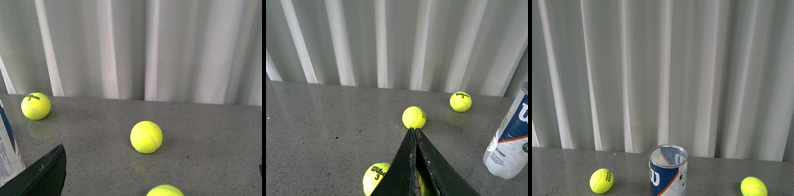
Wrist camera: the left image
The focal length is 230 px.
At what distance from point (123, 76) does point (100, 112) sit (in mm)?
121

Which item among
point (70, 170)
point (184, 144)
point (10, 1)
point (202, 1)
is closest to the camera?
point (70, 170)

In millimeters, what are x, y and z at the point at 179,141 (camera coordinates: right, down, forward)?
(112, 101, 531)

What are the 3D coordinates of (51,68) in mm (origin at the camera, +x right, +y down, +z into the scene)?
(-225, -83, 675)

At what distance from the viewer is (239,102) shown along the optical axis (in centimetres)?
71.5

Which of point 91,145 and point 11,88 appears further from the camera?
point 11,88

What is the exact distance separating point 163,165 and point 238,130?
231 mm

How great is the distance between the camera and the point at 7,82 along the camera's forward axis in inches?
28.47

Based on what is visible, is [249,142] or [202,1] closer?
[249,142]

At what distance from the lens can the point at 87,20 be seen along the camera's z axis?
0.619 meters

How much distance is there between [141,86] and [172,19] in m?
0.223

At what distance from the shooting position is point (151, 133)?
47.0 centimetres

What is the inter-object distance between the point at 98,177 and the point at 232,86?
0.471 metres

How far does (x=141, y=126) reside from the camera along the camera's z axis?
19.04 inches

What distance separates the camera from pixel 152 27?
1.919ft

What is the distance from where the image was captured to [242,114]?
630mm

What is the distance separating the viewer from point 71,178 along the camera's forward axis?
1.446 ft

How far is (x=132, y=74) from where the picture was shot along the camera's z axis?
68.6 centimetres

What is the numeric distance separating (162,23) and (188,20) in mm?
75

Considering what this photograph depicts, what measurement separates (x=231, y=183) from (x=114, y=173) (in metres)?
0.220

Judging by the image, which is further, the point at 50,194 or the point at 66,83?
the point at 66,83

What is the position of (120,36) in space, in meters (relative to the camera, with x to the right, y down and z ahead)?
(-0.025, -0.160, 0.610)

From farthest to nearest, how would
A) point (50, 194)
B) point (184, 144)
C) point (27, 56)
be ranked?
point (27, 56), point (184, 144), point (50, 194)
